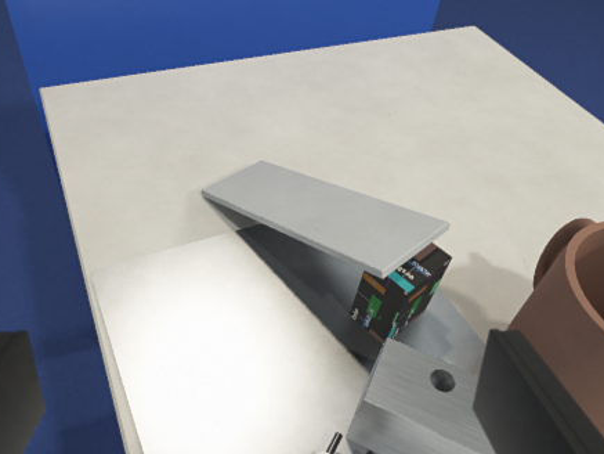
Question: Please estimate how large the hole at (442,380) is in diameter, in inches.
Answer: around 0.5 inches

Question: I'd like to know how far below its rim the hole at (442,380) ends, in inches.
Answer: around 0.6 inches

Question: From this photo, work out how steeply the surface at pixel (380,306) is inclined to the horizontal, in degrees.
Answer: around 90°

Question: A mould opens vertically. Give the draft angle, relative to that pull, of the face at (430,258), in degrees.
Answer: around 90°

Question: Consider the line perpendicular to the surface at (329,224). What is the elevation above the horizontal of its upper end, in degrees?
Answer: around 69°

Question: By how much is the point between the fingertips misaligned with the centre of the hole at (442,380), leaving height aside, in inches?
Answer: around 5.2 inches

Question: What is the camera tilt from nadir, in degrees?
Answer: around 44°

